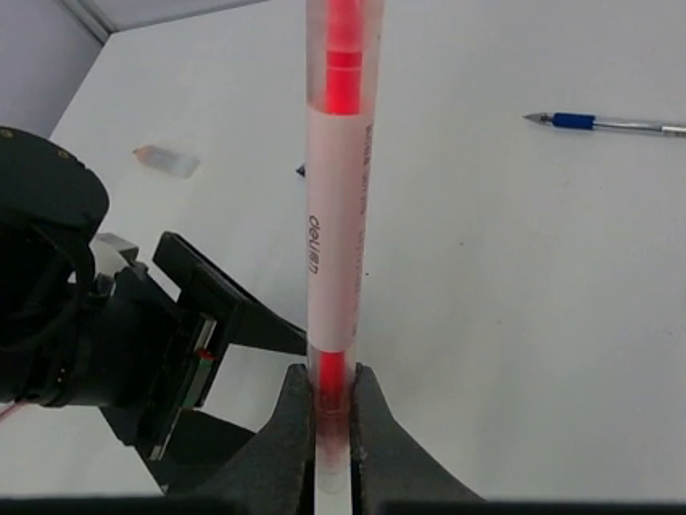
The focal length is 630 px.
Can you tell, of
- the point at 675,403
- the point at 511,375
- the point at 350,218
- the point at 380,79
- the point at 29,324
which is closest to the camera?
the point at 350,218

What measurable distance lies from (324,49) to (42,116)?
36.25 inches

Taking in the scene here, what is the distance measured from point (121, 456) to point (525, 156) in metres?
0.394

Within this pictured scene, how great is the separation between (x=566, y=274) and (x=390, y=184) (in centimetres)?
17.0

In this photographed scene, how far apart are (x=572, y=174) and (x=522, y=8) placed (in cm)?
19.5

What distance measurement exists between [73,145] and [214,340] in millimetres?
592

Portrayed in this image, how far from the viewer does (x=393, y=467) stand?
8.7cm

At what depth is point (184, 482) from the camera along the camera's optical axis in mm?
319

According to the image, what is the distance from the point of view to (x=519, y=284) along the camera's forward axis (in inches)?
16.55

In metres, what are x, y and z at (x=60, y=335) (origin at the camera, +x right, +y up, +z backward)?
(-0.123, -0.034, -0.270)

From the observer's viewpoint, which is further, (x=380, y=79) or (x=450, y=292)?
(x=380, y=79)

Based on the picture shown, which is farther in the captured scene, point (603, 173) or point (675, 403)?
point (603, 173)

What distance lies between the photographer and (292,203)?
1.839 feet

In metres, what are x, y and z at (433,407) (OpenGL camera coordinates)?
(0.059, -0.097, -0.401)

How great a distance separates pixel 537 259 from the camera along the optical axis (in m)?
0.424

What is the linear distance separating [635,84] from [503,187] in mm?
121

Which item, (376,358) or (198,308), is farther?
(376,358)

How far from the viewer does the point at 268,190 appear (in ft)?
1.918

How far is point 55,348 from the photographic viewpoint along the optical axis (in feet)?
0.887

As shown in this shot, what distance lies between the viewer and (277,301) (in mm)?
507

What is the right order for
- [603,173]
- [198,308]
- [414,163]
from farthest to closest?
1. [414,163]
2. [603,173]
3. [198,308]

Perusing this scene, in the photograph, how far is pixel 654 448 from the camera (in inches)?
13.09

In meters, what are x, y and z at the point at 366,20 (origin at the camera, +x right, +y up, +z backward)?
(0.003, 0.030, -0.082)
